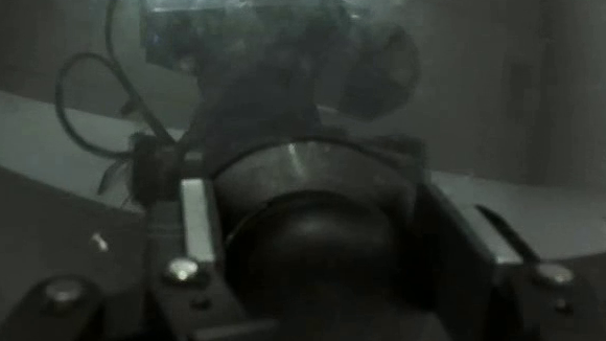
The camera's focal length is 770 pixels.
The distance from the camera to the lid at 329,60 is 18.2 centimetres.
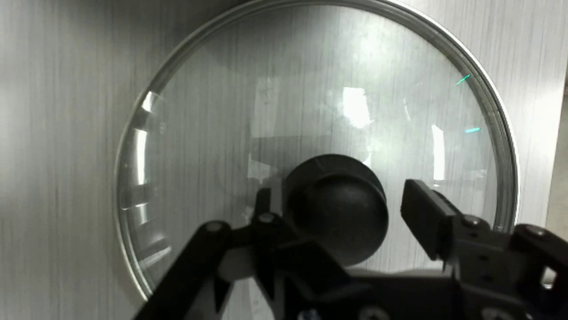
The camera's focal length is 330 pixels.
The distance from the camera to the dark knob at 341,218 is 15.6 centimetres.
